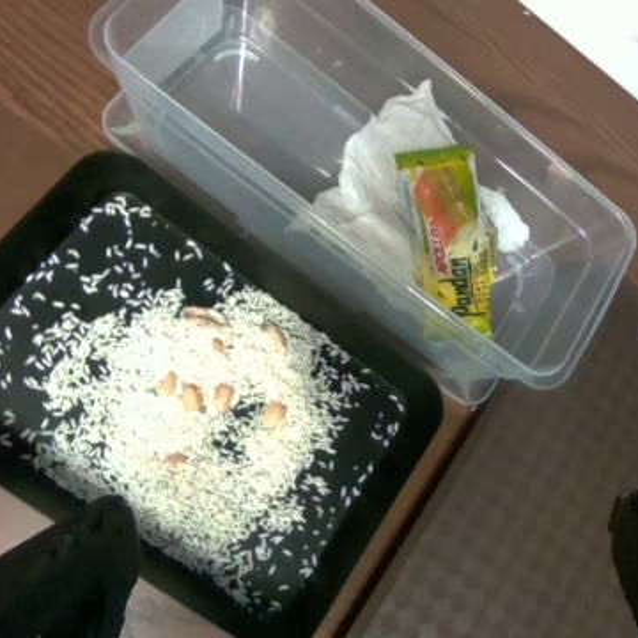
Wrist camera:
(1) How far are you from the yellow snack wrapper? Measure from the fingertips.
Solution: 0.319 m
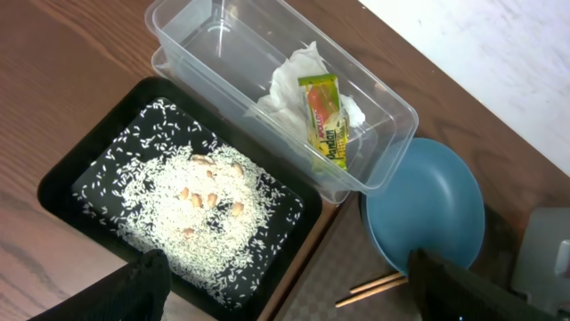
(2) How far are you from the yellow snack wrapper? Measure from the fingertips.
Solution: 0.319 m
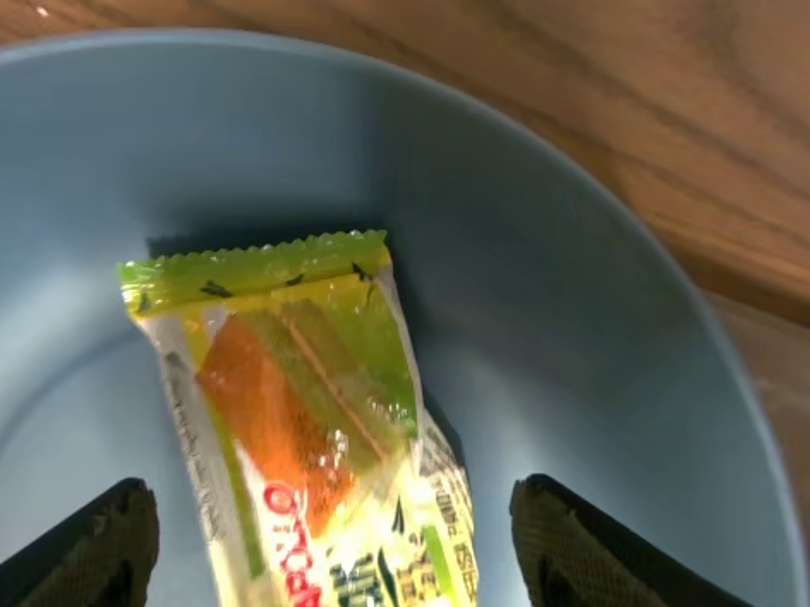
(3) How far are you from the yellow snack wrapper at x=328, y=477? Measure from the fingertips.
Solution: 0.019 m
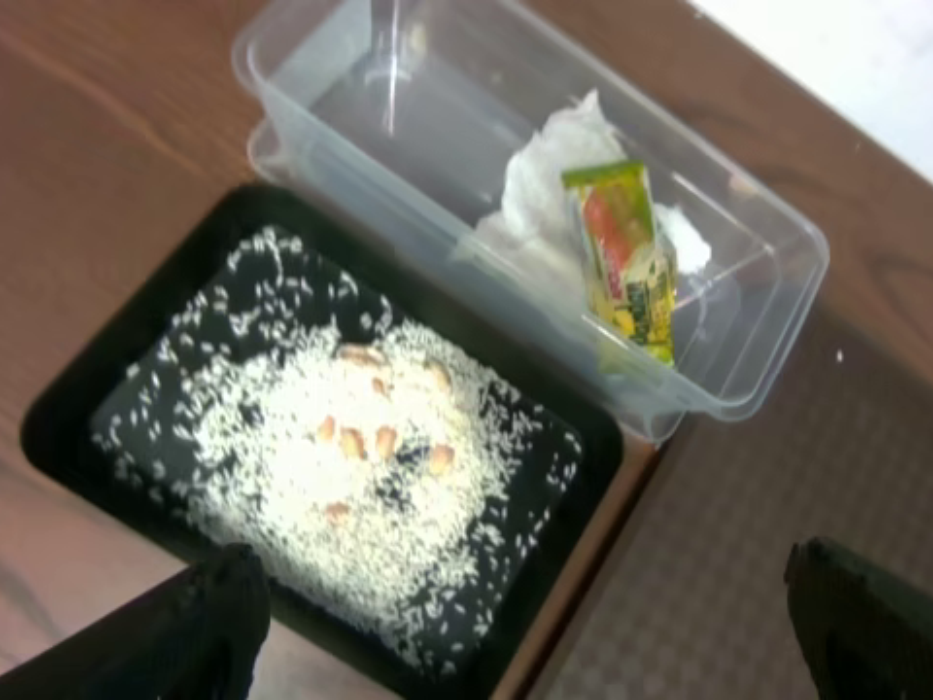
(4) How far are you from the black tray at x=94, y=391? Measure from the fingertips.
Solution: 0.338 m
